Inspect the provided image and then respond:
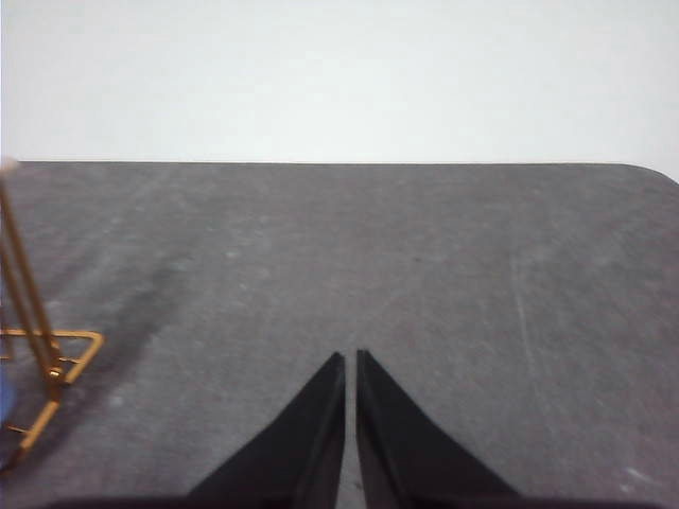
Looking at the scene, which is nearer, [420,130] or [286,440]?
[286,440]

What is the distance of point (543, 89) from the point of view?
672 millimetres

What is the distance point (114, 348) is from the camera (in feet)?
1.19

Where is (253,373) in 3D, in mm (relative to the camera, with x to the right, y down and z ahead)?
(-67, 85, 338)

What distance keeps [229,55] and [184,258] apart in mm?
331

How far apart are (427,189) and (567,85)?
0.25 m

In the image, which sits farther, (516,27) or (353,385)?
(516,27)

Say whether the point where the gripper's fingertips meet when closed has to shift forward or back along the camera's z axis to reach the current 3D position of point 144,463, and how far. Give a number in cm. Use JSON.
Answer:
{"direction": "forward", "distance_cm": 15.2}

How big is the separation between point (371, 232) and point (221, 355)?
9.17 inches

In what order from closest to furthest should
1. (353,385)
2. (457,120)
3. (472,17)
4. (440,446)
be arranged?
(440,446) → (353,385) → (472,17) → (457,120)

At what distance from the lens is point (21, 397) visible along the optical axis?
0.32 m

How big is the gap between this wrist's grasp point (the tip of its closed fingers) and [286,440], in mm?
44

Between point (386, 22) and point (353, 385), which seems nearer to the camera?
point (353, 385)

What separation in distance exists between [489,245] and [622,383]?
0.661 feet

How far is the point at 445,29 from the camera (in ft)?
2.10

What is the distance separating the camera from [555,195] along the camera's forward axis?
24.48 inches

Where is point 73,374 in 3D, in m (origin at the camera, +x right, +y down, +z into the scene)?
(-0.190, 0.085, 0.333)

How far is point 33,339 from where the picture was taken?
0.955 ft

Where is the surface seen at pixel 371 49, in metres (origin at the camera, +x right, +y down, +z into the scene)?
(0.033, -0.278, 0.653)

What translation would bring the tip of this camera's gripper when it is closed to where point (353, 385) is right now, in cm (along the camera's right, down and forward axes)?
(0.3, 6.1, 20.5)

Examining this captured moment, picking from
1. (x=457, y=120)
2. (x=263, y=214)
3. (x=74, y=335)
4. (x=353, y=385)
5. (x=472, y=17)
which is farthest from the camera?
(x=457, y=120)

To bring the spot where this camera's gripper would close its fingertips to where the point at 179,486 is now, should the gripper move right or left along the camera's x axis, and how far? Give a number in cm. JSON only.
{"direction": "left", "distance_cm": 9.3}

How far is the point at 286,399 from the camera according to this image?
1.042 feet

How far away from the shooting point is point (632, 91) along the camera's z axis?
670mm

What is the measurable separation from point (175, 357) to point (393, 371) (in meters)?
0.16

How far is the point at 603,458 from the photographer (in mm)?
280

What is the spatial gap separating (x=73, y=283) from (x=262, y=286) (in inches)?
6.75
